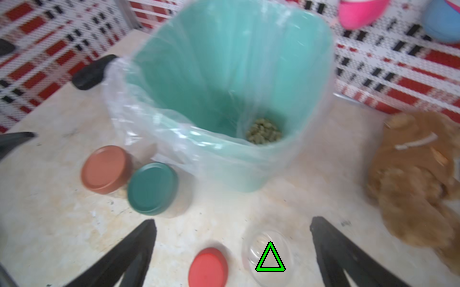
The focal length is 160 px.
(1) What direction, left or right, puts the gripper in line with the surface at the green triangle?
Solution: For alignment with the surface at the green triangle, the direction of travel is right.
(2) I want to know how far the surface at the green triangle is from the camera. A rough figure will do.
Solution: Looking through the camera, the surface at the green triangle is about 31 cm away.
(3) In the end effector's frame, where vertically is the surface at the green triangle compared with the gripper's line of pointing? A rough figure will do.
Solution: In the wrist camera image, the vertical offset of the surface at the green triangle from the gripper's pointing line is 24 cm down.
